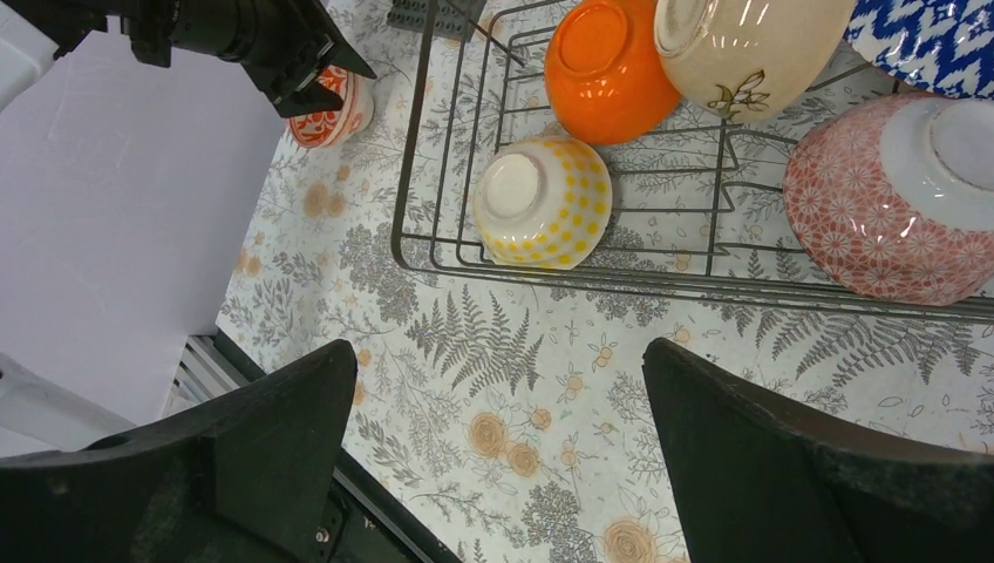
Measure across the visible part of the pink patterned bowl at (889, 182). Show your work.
Physical size ~ 9.9 cm
Edge pixels: (888, 97), (888, 299)
Apparent size = 299 - 97 = 202 px
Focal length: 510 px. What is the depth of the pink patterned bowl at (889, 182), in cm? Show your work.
Distance from the camera = focal length * physical size / apparent size = 510 * 9.9 / 202 = 25.0 cm
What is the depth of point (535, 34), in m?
0.469
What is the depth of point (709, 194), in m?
0.376
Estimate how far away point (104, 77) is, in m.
0.555
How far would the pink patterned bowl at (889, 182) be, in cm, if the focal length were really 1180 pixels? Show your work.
Distance from the camera = focal length * physical size / apparent size = 1180 * 9.9 / 202 = 57.8 cm
